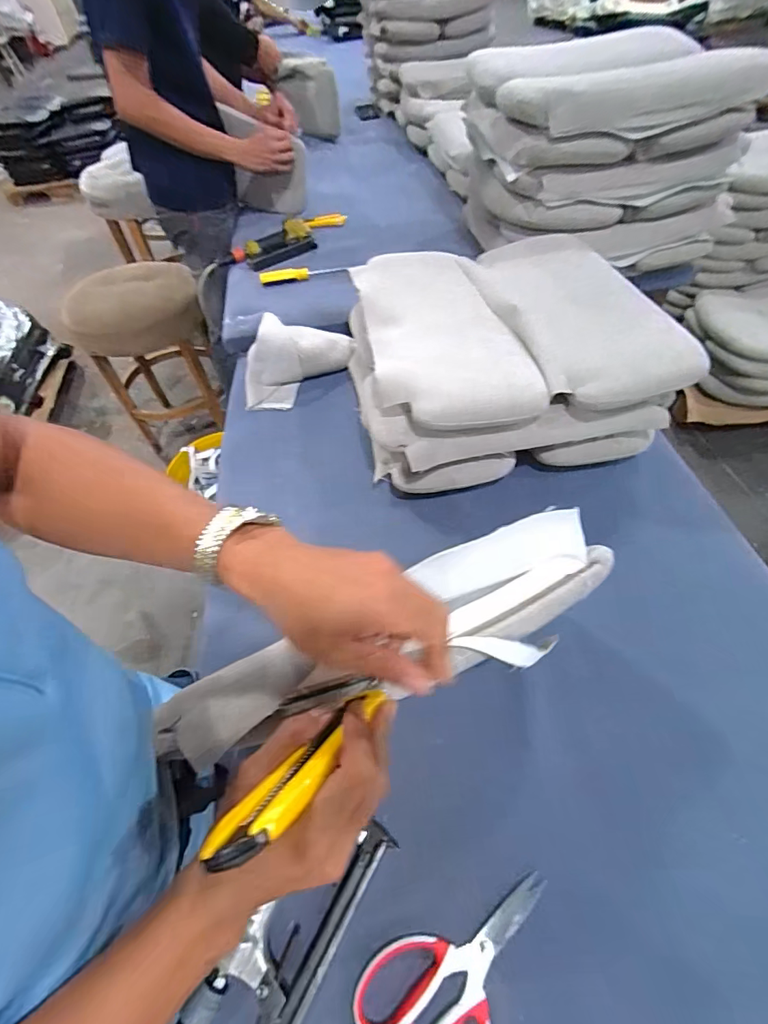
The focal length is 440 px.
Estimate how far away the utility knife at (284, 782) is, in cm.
27.0
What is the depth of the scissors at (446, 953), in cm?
38.6
